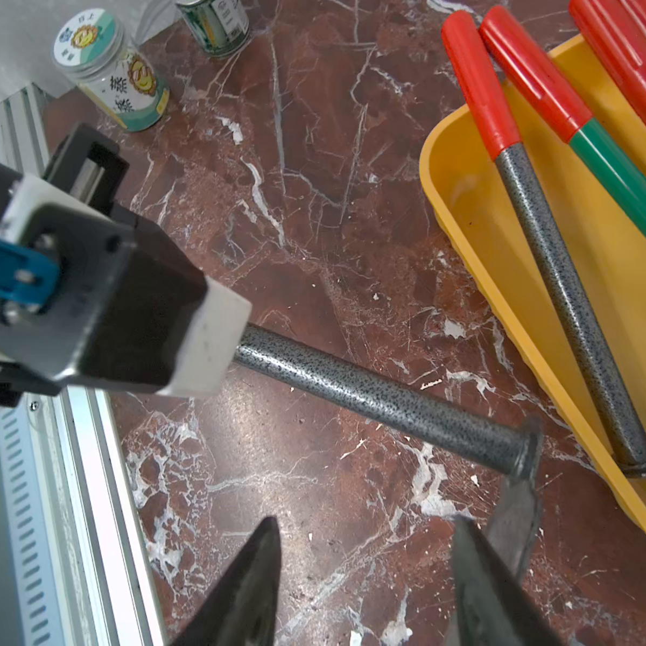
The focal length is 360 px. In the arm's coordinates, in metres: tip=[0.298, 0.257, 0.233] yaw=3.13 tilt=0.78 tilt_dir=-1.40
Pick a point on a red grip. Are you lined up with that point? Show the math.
Red grip: pixel (531, 70)
Going straight down, the gripper lands at: (410, 472)
Offset right in the image ≈ 0.104 m
Offset up in the image ≈ 0.273 m
Image right, in the arm's axes = (cos(yaw), sin(yaw)) = (cos(3.13), sin(3.13)) = (-1.000, 0.012)
Image up, in the arm's axes = (-sin(yaw), cos(yaw)) = (-0.012, -1.000)
Move = offset right × image right + offset up × image up = 0.104 × (-1.000, 0.012) + 0.273 × (-0.012, -1.000) = (-0.107, -0.272) m
Target = tip + move = (0.298, 0.257) + (-0.107, -0.272) = (0.191, -0.015) m
Distance to move = √((-0.107)² + (-0.272)²) = 0.292 m
Lined up (within 0.02 m)? 0.292 ≥ 0.02, so no
